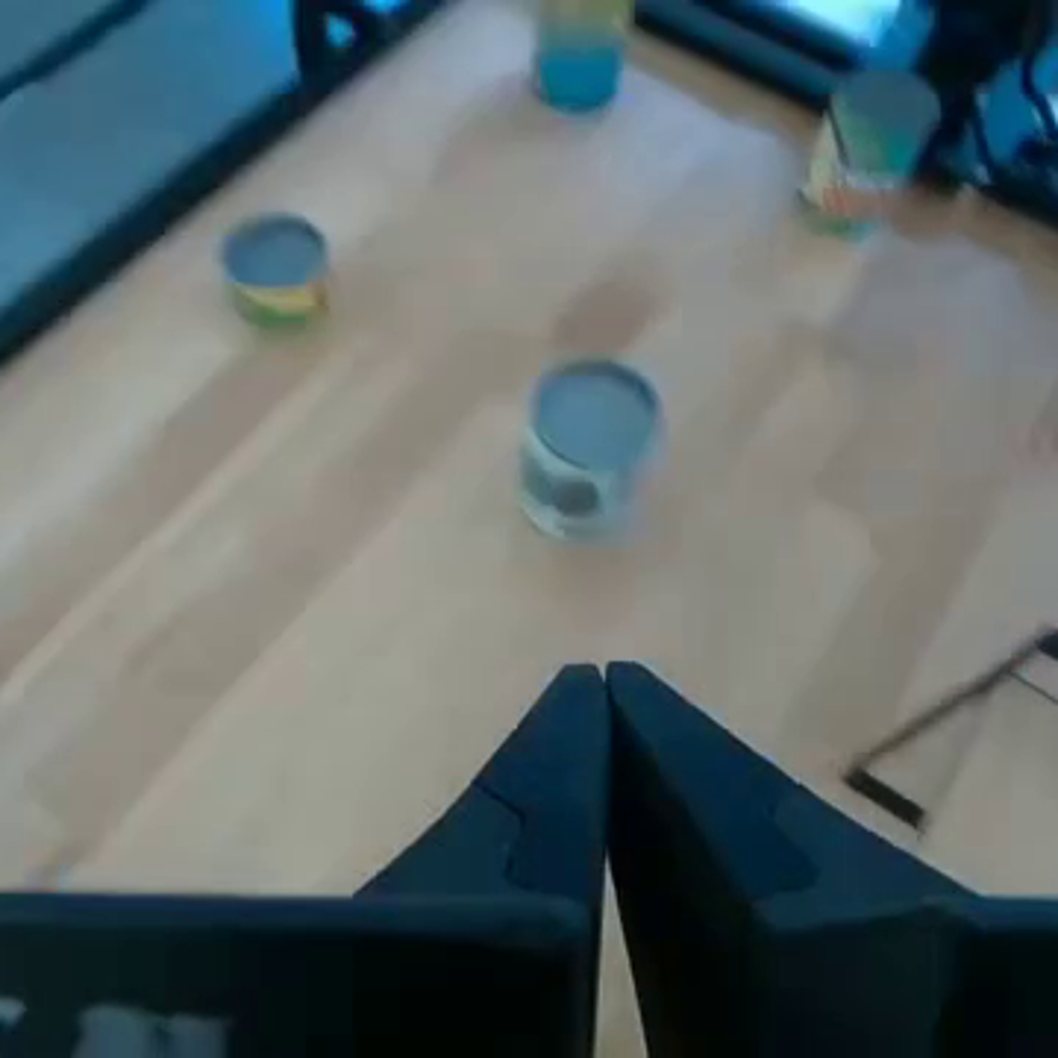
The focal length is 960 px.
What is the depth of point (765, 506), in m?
0.55
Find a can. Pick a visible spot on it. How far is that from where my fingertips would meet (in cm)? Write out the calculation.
Where the fingertips would meet: at (590, 705), depth ≈ 11.0 cm
Can: at (595, 427), depth ≈ 47.3 cm
Ahead = object depth - fingertip depth = 47.3 - 11.0 = 36.3 cm
Right of the fingertips ≈ 3.6 cm
Down from the fingertips ≈ -7.4 cm
Total distance = √(ahead² + right² + down²) = √(36.3² + 3.6² + (-7.4)²) = 37.2 cm
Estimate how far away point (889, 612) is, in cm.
52.2
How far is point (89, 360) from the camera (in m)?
0.57
